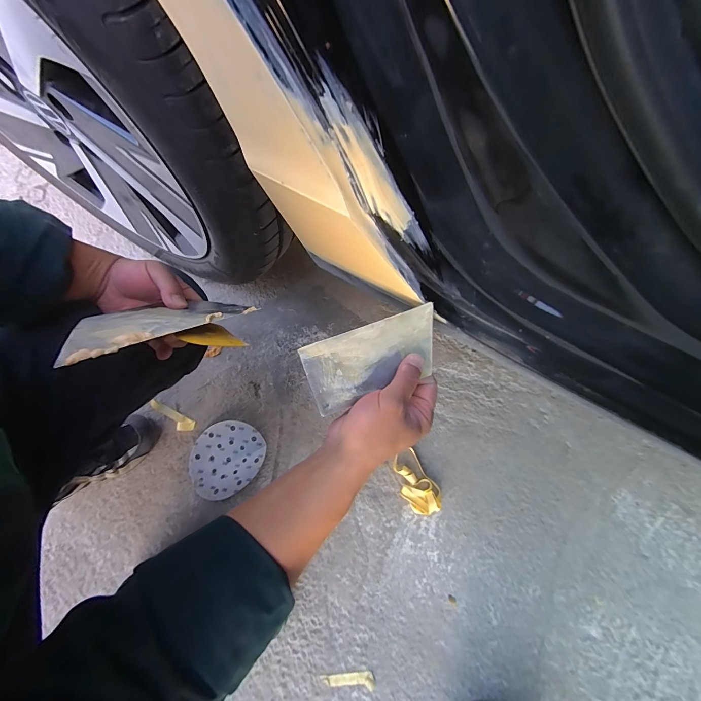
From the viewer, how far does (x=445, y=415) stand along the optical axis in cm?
63.1

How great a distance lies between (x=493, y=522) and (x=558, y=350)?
0.404 metres

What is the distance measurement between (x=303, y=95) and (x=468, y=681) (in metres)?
0.790

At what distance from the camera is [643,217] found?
10.06 inches

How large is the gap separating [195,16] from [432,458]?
2.062 feet

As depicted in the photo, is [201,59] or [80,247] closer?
[201,59]

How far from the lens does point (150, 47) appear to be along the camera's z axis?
234 mm

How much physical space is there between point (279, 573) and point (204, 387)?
0.470 meters

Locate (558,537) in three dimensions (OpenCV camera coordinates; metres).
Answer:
(0.373, 0.336, 0.562)

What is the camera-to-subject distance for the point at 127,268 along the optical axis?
1.188 ft

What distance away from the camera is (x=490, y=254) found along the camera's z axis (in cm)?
29.5

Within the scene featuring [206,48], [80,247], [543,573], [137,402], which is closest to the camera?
[206,48]

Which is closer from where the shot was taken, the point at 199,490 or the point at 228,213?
the point at 228,213

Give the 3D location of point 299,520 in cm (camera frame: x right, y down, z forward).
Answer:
(-4.3, 14.5, 26.7)

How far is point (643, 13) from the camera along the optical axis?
18.4 cm

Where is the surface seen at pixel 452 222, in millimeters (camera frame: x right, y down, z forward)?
(89, -111, 273)

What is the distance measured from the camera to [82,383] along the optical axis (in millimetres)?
399

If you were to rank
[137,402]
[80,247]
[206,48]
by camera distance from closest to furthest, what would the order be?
[206,48]
[80,247]
[137,402]

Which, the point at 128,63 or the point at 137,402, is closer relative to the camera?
the point at 128,63

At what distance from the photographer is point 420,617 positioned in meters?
0.529

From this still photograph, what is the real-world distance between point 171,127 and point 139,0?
0.246ft

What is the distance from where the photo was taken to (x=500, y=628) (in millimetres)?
525

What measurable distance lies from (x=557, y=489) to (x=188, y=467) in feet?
2.279
